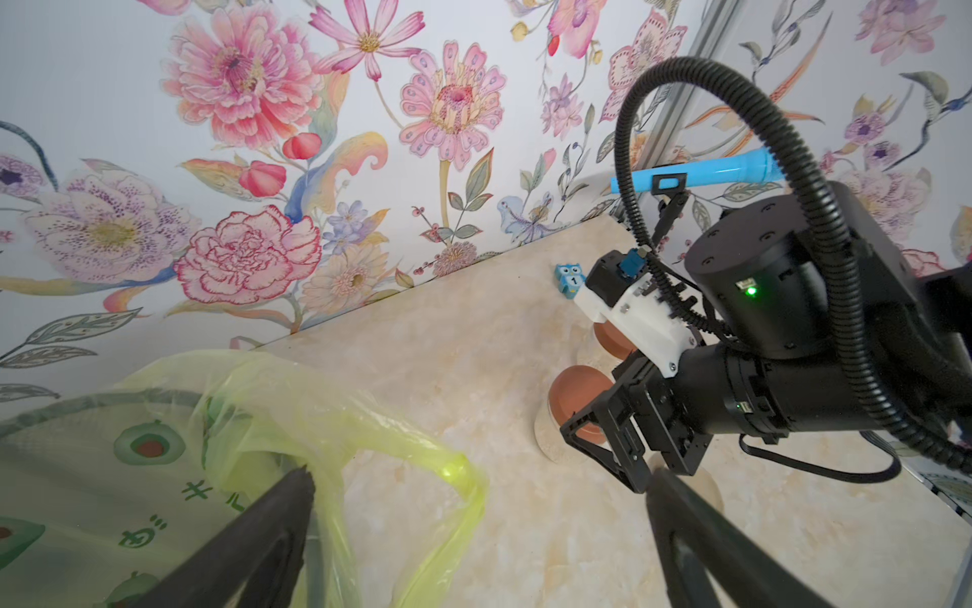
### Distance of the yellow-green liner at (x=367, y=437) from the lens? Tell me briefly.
About 8.3 inches from the camera.

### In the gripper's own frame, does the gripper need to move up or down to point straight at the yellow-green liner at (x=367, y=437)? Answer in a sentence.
Move down.

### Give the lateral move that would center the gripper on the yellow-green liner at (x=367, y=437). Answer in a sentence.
That's 2.8 inches left.

